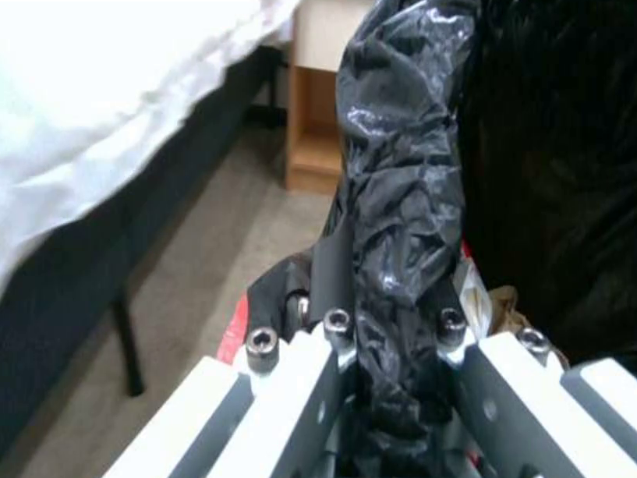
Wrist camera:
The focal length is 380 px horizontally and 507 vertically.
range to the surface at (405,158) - 106 millimeters.
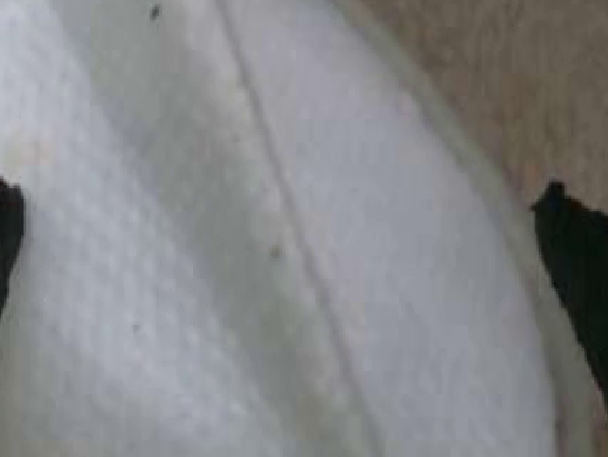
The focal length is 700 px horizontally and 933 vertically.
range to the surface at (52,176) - 135 millimeters.
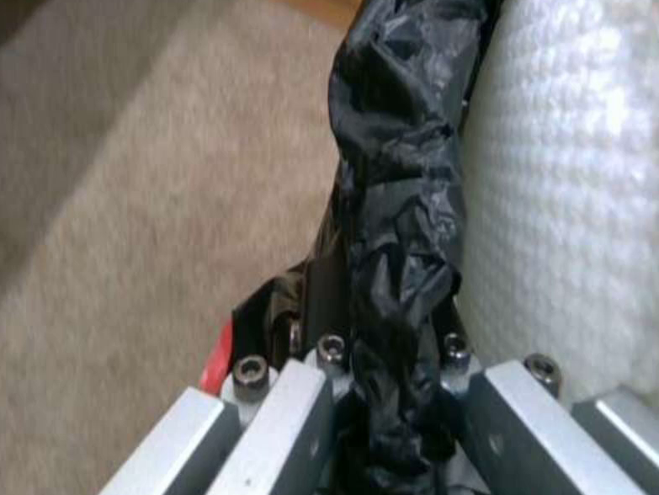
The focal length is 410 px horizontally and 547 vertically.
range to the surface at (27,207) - 423 millimeters.
